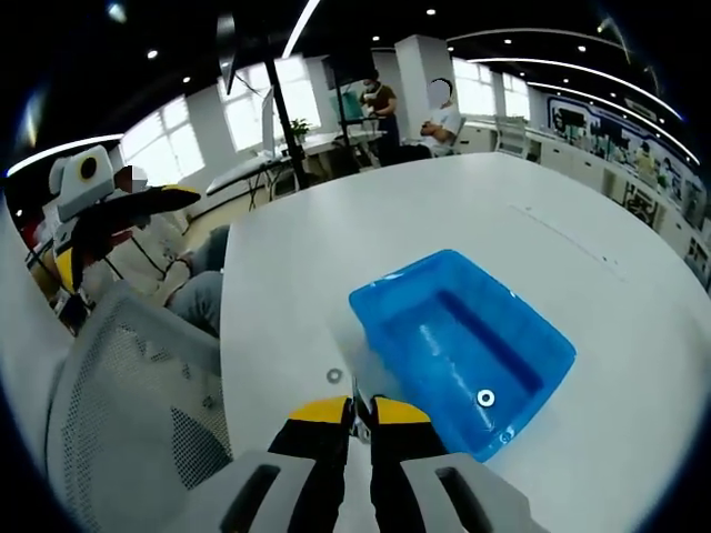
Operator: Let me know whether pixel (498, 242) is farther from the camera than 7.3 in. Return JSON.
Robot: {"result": true}
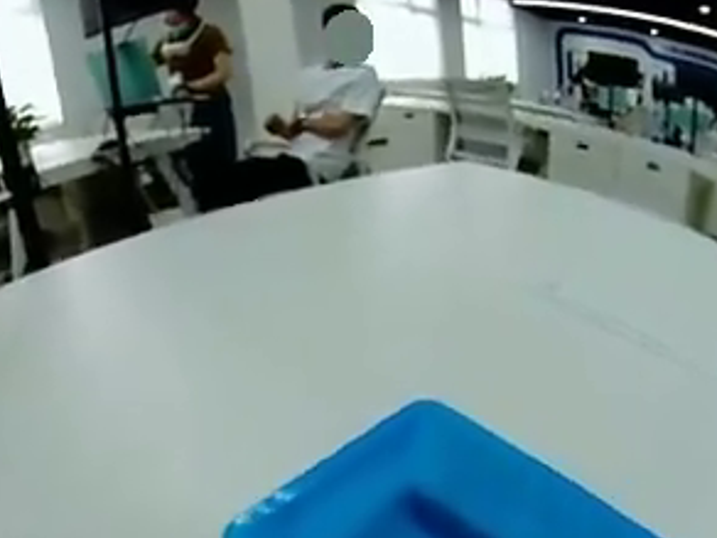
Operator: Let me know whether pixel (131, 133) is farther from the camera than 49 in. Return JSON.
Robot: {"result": true}
